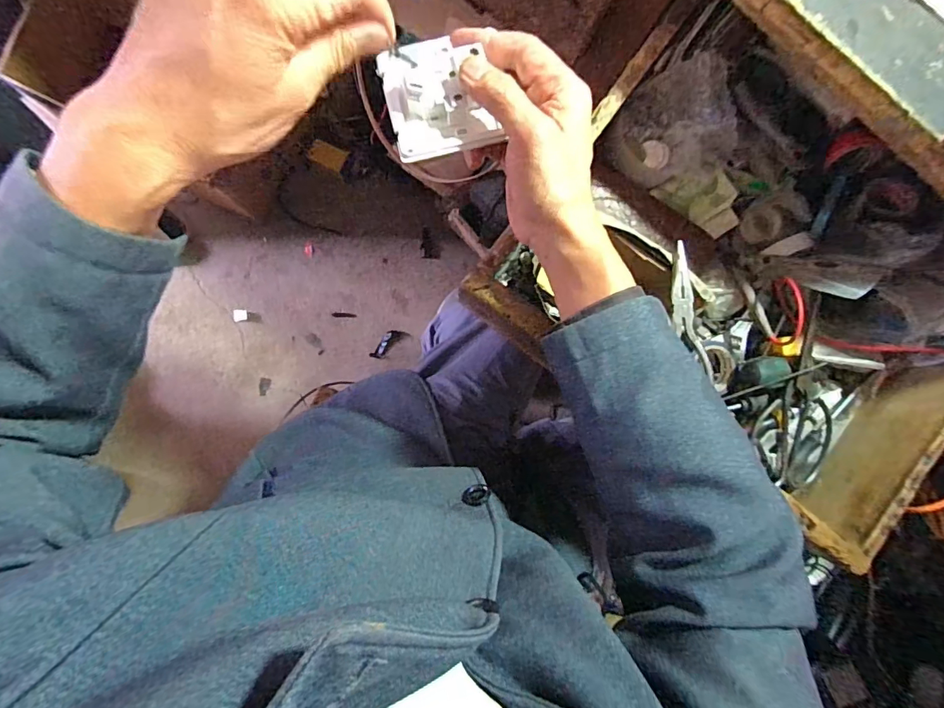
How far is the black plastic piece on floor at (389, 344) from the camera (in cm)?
104.9
